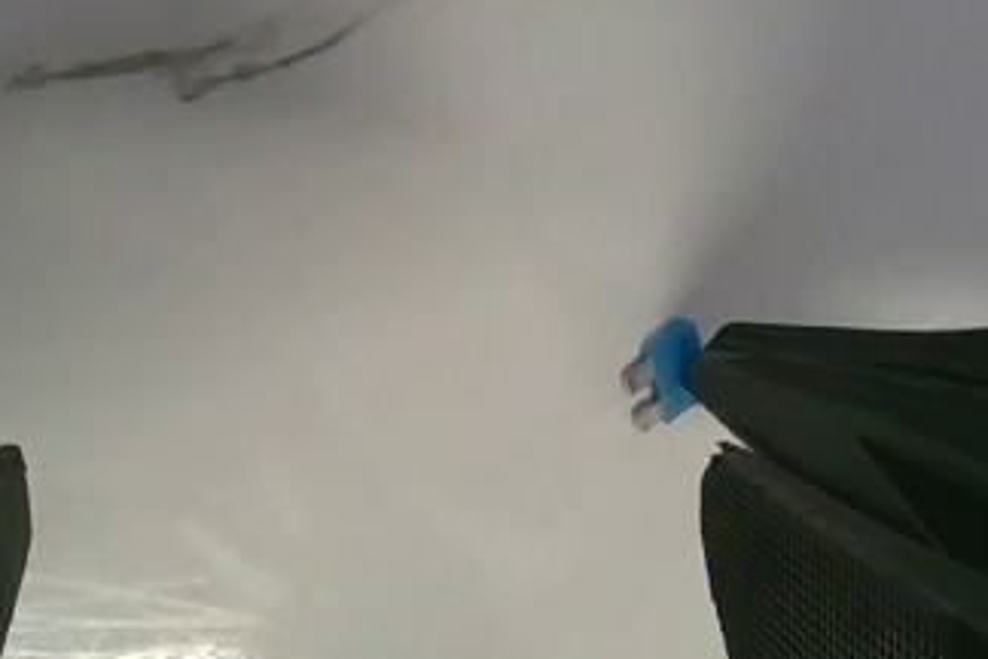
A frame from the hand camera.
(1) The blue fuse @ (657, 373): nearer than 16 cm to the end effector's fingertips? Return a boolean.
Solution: True
